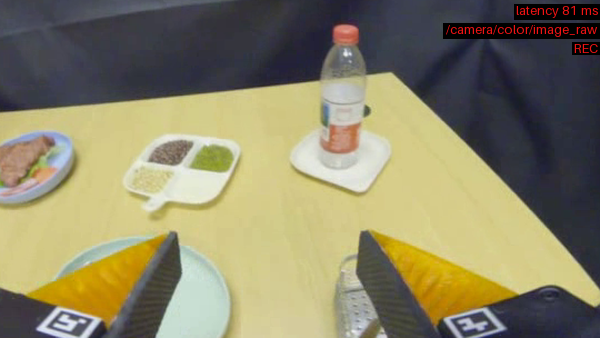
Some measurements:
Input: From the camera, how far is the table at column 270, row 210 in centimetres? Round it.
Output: 48 cm.
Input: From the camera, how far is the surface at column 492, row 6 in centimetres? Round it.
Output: 82 cm.
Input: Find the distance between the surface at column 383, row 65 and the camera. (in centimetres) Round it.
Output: 96 cm.
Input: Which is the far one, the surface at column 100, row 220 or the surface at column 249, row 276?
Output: The surface at column 100, row 220.
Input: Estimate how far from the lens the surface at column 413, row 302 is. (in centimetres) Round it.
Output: 10 cm.
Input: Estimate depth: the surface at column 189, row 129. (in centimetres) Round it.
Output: 65 cm.
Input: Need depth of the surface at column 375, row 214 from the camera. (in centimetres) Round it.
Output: 47 cm.
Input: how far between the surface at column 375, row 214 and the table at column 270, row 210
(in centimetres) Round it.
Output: 14 cm.
